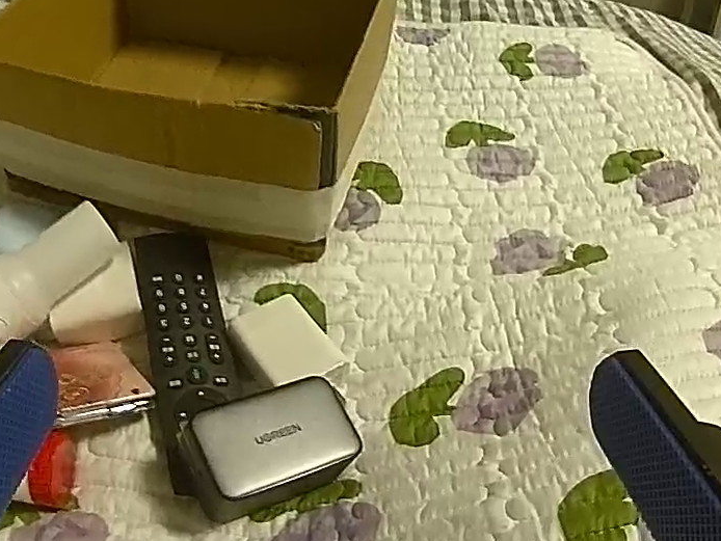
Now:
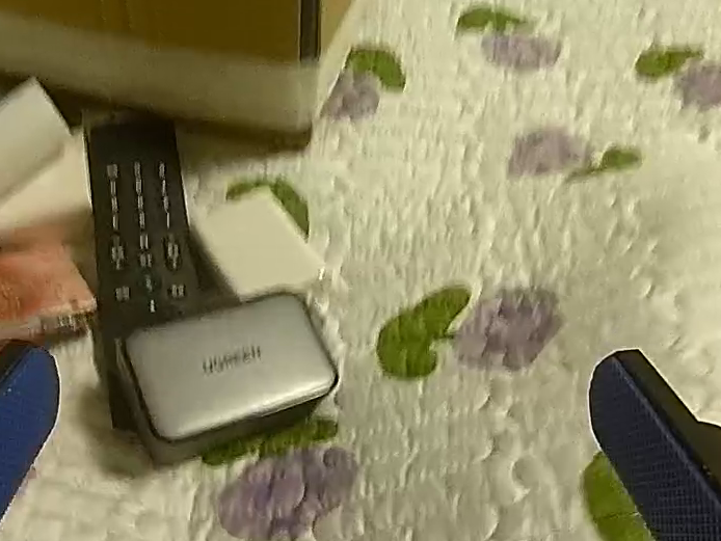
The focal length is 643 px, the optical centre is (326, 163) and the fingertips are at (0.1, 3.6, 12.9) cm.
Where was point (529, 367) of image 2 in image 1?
[514, 430]
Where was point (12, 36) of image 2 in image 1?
[60, 157]
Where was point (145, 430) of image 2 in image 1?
[210, 493]
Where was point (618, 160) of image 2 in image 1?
[587, 256]
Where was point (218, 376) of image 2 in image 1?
[267, 447]
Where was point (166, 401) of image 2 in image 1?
[228, 469]
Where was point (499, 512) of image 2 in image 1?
[495, 538]
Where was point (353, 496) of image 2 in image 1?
[379, 537]
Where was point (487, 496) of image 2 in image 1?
[486, 528]
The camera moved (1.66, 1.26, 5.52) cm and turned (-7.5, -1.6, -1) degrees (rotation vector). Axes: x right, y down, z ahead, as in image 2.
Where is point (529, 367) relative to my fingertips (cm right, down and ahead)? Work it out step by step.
In image 1: (514, 430)
Lens distortion: too large to triangulate
Depth by eye ≈ 20.6 cm
Right of the camera ≈ 7.0 cm
Down from the camera ≈ 7.0 cm
From the fingertips = (right, down, depth) − fingertips = (7.0, 7.0, 20.6) − (0.1, 3.6, 12.9) = (6.9, 3.4, 7.7) cm
If I closed now, would that point be between the fingertips? no
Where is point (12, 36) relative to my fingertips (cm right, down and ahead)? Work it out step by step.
In image 1: (60, 157)
Lens distortion: too large to triangulate
Depth by eye ≈ 28.5 cm
Right of the camera ≈ -15.4 cm
Down from the camera ≈ -6.2 cm
From the fingertips = (right, down, depth) − fingertips = (-15.4, -6.2, 28.5) − (0.1, 3.6, 12.9) = (-15.5, -9.8, 15.6) cm
If I closed now, would that point be between the fingertips? no
